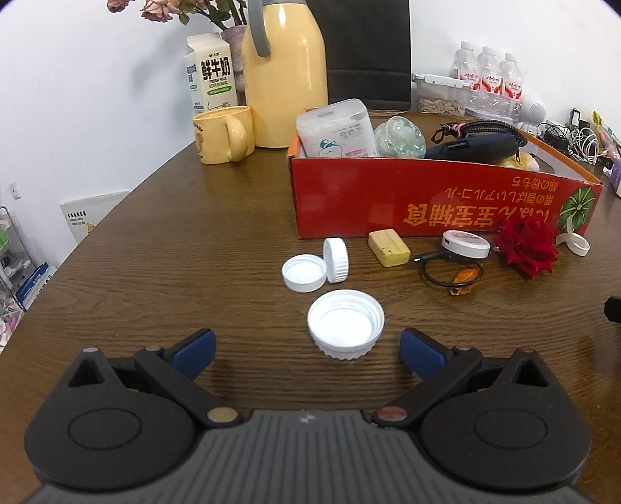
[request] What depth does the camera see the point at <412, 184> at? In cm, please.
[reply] 20.1 cm
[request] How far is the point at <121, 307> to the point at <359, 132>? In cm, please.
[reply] 24.3 cm
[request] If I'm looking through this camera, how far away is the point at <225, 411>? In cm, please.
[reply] 6.1 cm
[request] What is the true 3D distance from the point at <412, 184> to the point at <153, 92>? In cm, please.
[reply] 76.4 cm
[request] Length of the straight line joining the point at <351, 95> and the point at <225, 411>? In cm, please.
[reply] 59.1 cm
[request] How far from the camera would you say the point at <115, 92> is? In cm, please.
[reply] 60.2 cm
